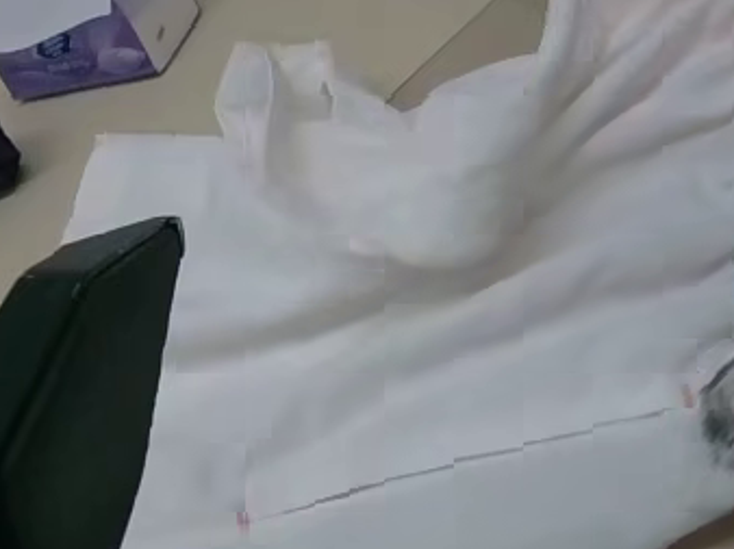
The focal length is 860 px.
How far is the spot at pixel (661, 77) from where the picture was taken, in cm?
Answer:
Roughly 28.4 centimeters.
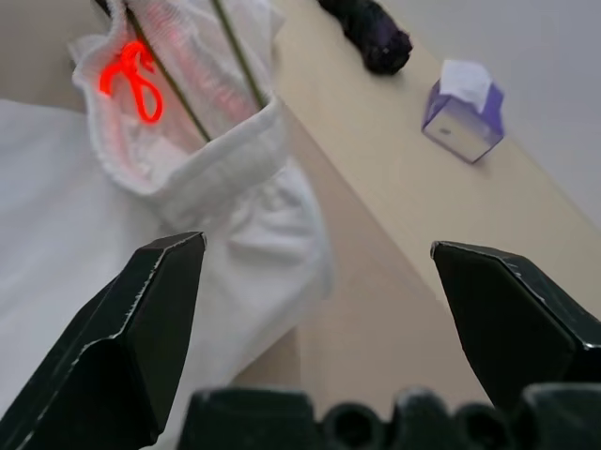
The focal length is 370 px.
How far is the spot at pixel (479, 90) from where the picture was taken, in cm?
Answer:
Roughly 50.5 centimeters.
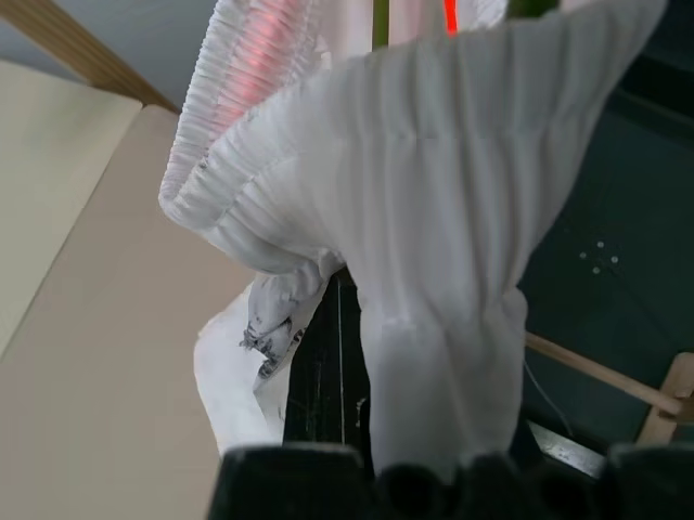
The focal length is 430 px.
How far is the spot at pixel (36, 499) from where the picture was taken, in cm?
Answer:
Roughly 35.3 centimeters.
